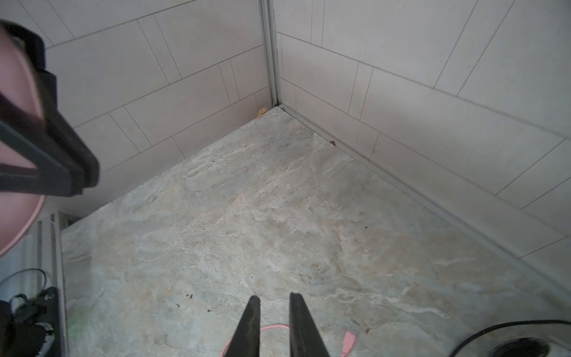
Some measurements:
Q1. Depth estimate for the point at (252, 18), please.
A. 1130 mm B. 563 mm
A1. B

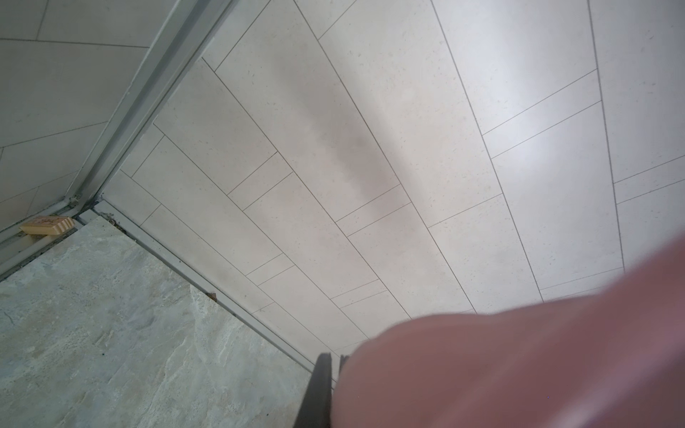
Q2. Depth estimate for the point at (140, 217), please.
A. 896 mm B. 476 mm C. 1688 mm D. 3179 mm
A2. B

